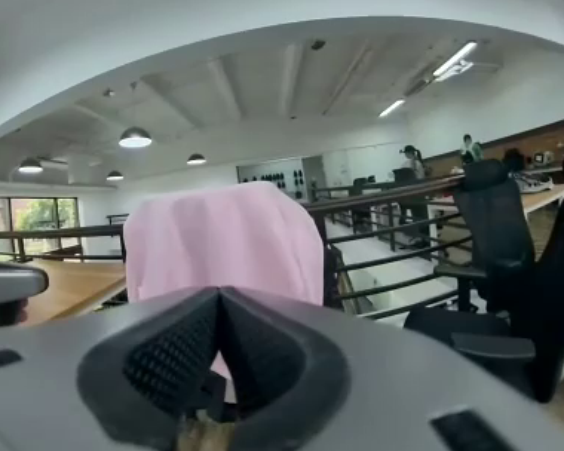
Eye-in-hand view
(1) The pink garment at (226, 245) further away than the surface at (272, 112)? Write 1 for yes and 0 for no.
Solution: 0
(2) whats closer to the camera the surface at (169, 206) or the surface at (122, 203)
Solution: It looks like the surface at (169, 206) is nearer.
(3) what is distance between the pink garment at (226, 245) and the surface at (169, 206)
[centimetres]
Solution: About 12.8 centimetres.
